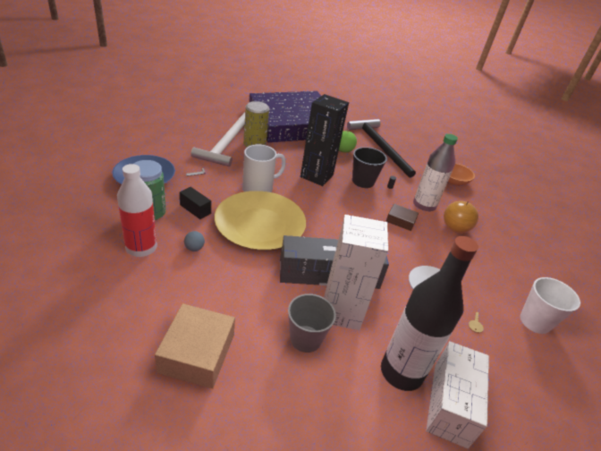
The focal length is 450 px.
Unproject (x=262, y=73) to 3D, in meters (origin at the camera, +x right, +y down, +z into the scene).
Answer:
(-0.148, -0.585, 1.718)

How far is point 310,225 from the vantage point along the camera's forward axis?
3.454 feet

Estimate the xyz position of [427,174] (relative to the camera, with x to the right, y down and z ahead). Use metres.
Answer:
(0.310, -0.124, 1.111)

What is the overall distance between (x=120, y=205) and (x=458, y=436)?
0.693m

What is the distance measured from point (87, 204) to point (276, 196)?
440mm

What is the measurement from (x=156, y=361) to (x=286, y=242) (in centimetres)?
33.2

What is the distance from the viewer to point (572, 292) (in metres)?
0.873

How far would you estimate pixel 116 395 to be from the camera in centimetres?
67.6

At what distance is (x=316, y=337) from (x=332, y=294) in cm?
8.3

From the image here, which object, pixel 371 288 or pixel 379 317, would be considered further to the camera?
pixel 379 317

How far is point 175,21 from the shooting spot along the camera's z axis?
81.32 inches

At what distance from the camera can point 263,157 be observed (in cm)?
112.3

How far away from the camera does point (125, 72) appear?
1.576 meters

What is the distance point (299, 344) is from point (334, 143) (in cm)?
55.1

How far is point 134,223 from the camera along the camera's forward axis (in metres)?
0.845

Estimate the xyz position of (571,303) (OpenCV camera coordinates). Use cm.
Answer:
(51.4, 14.9, 87.2)

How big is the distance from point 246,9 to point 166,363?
2.159 m

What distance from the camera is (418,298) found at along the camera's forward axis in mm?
652

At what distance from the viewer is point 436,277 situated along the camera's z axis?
0.633m
